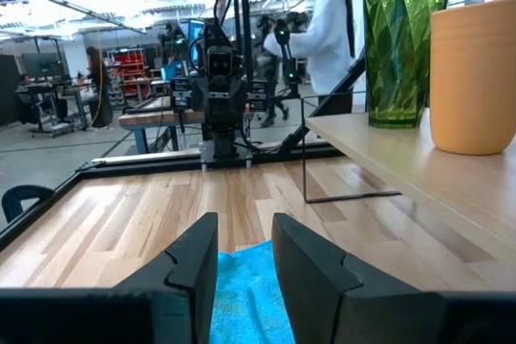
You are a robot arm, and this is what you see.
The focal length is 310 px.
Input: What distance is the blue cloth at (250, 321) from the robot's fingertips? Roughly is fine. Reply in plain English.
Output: Estimated at 0.22 m.
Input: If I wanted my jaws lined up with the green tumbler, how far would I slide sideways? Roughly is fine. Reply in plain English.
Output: Looks like 0.19 m right.
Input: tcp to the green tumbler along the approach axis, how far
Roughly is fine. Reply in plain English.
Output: About 0.30 m along the axis.
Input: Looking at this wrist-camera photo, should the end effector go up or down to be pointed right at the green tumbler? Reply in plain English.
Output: Head up to aim at the green tumbler.
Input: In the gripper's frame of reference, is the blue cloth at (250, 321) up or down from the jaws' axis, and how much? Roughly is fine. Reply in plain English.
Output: Move the gripper 0.18 m down.
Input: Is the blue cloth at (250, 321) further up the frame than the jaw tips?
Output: No.
